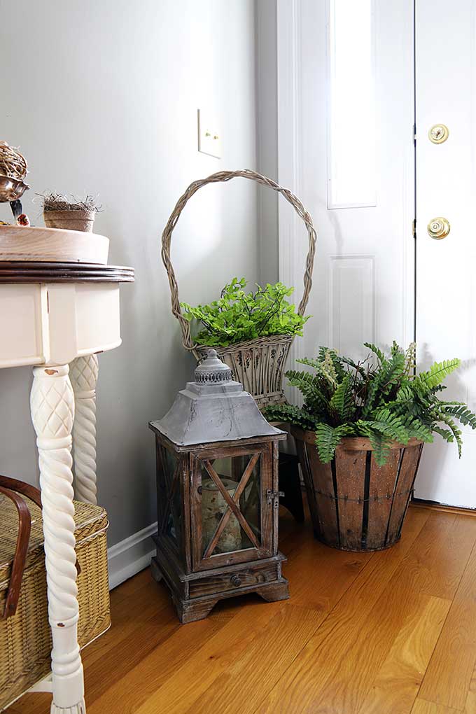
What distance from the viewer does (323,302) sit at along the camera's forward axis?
2098 millimetres

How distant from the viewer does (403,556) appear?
1621 mm

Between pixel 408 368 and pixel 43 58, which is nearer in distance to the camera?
pixel 43 58

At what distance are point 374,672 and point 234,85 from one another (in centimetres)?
168

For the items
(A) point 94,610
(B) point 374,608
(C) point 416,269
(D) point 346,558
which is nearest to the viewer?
(A) point 94,610

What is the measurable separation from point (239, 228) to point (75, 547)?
49.4 inches

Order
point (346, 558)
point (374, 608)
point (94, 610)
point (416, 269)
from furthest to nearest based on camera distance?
1. point (416, 269)
2. point (346, 558)
3. point (374, 608)
4. point (94, 610)

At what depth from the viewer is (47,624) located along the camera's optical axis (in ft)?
3.37

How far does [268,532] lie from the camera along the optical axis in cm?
138

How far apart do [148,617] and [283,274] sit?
120 centimetres

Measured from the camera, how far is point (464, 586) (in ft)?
4.80

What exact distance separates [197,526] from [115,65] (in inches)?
41.9

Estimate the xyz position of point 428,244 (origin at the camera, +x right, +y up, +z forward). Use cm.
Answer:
(58, 34, 193)

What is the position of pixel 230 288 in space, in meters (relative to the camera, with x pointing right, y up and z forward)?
(-0.02, 0.19, 1.74)

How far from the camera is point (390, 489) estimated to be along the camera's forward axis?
1.60 meters

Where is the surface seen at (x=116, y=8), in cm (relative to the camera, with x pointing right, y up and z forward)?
(-28, 81, 147)

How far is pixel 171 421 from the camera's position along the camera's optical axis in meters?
1.40

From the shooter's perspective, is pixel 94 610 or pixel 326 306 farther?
pixel 326 306

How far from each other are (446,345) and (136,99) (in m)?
1.14

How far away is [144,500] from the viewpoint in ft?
5.33

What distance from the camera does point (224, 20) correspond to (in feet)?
6.29

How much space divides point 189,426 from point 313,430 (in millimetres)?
442

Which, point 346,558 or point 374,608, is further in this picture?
point 346,558
